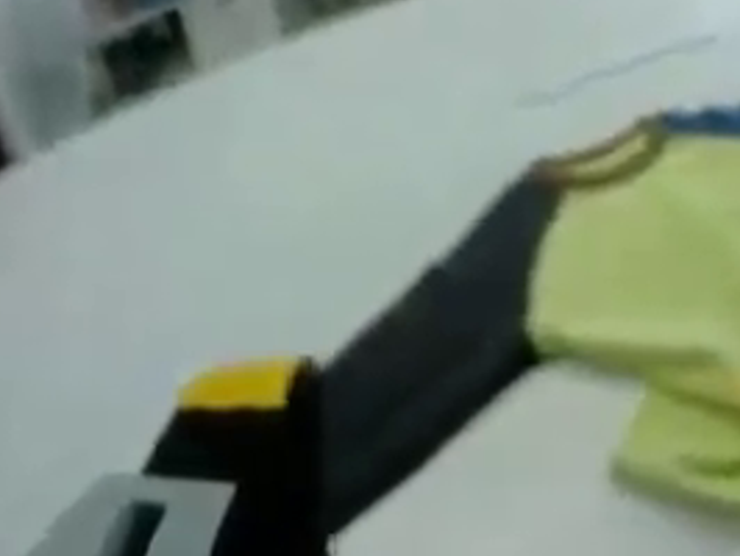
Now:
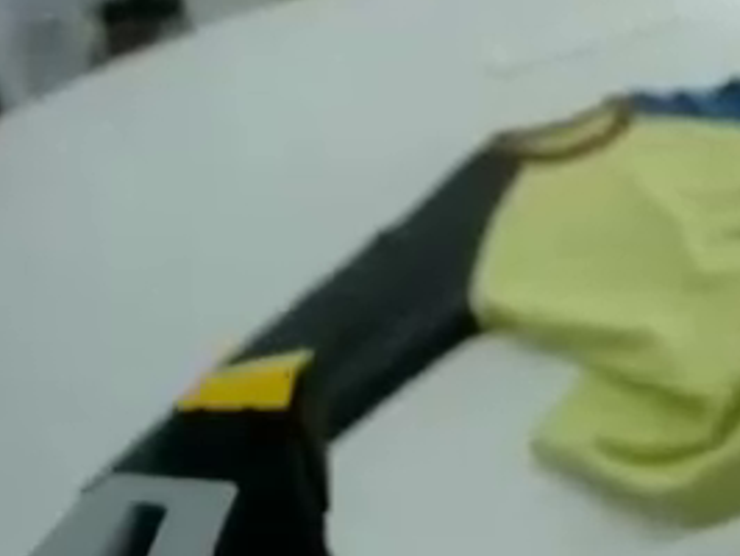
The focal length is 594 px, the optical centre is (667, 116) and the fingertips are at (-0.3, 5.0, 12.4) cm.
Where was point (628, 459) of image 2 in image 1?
[706, 472]
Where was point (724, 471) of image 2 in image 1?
out of view
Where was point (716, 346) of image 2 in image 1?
out of view
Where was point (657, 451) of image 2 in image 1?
[732, 463]
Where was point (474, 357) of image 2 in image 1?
[537, 386]
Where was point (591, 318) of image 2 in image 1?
[650, 340]
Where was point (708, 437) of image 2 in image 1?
out of view
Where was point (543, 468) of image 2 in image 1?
[619, 488]
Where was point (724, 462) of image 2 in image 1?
out of view
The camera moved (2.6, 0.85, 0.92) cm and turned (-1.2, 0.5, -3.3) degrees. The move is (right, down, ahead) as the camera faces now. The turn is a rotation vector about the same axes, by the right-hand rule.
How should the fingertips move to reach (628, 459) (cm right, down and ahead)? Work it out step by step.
Match in image 1: (706, 472)
Lens distortion: too large to triangulate
Depth ≈ 25.7 cm
Right of the camera ≈ -1.9 cm
Down from the camera ≈ 16.9 cm
Offset = (right, down, depth) − fingertips = (-1.9, 16.9, 25.7) − (-0.3, 5.0, 12.4) = (-1.6, 11.9, 13.3) cm
If I closed now, would that point be between the fingertips? no
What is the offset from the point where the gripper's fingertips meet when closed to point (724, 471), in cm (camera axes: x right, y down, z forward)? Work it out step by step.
Match in image 1: out of view, so can't triangulate
Depth ≈ 24.8 cm
Right of the camera ≈ 2.8 cm
Down from the camera ≈ 17.1 cm
Offset = (right, down, depth) − fingertips = (2.8, 17.1, 24.8) − (-0.3, 5.0, 12.4) = (3.1, 12.1, 12.4) cm
If I closed now, would that point be between the fingertips? no
